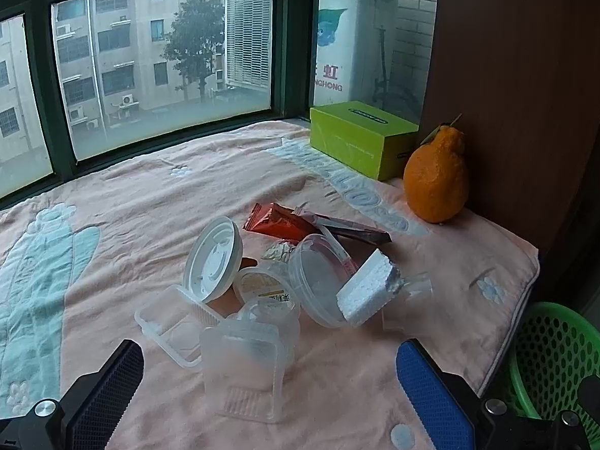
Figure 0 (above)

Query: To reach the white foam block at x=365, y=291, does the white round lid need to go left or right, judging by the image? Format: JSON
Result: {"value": "right"}
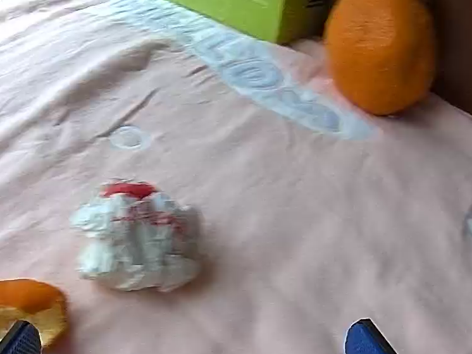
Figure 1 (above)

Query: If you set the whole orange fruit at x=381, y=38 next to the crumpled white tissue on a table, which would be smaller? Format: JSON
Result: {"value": "crumpled white tissue"}
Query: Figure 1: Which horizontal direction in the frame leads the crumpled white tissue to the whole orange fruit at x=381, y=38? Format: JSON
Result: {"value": "right"}
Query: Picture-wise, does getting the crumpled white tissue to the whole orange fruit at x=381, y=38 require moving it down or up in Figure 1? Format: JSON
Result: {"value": "up"}
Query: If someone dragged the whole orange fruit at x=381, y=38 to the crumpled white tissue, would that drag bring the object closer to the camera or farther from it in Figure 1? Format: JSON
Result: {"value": "closer"}
